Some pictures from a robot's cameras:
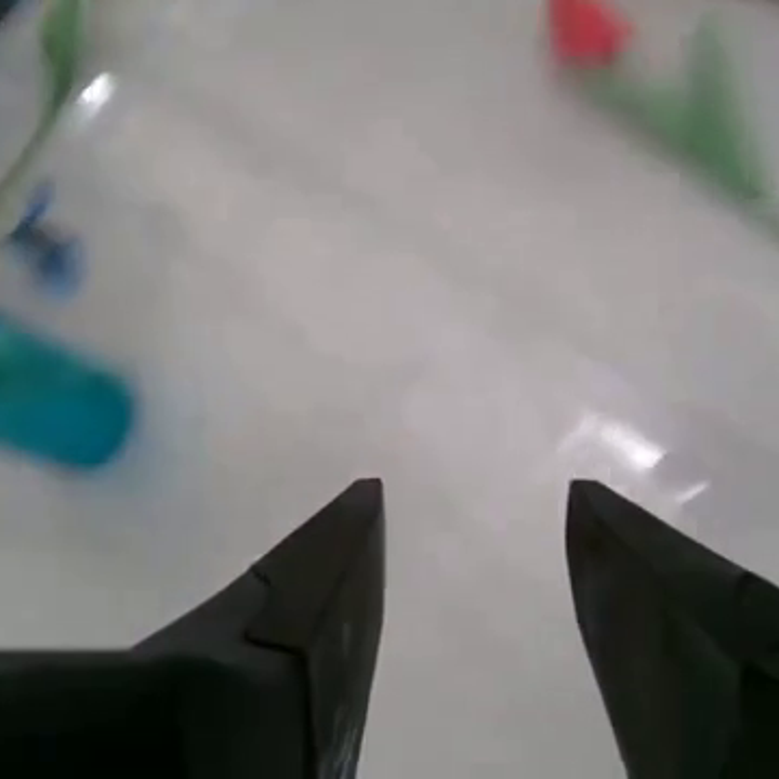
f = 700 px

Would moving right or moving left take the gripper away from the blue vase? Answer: right
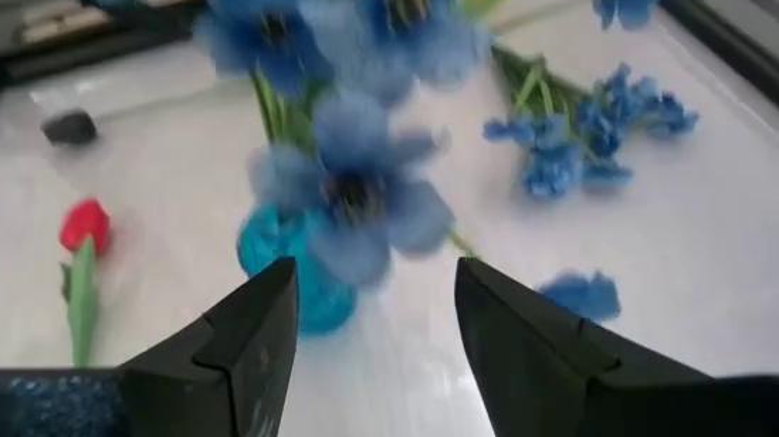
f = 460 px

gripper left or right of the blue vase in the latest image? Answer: right
